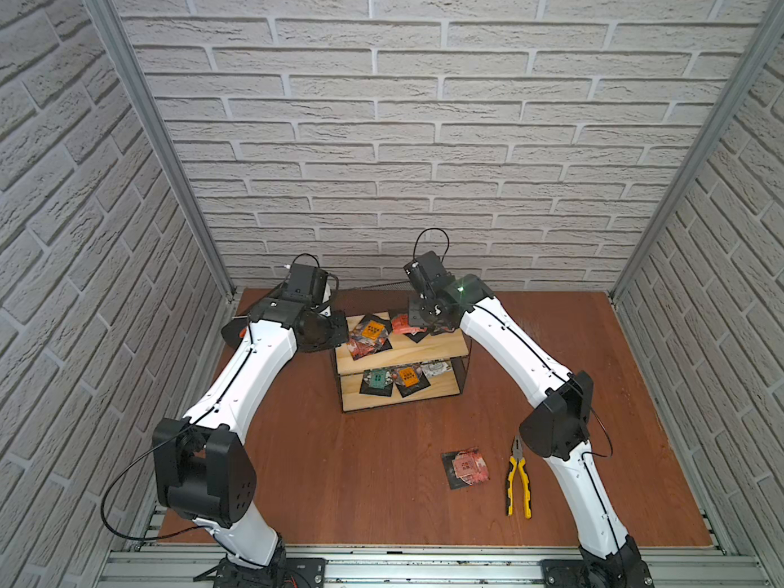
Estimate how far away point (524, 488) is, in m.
0.858
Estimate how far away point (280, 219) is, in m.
1.077
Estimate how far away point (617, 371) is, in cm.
106.0
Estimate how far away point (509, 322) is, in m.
0.634
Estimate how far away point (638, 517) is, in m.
0.836
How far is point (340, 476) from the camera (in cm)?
88.3
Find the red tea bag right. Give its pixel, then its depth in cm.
(465, 467), 88.4 cm
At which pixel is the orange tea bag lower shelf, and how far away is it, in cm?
(409, 380), 100.1 cm
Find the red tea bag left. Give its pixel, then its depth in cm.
(358, 349), 88.3 cm
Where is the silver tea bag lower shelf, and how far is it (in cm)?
(430, 368), 102.9 cm
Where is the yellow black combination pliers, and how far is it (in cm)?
(517, 461), 89.2 cm
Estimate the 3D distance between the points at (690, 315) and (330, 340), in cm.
83.2
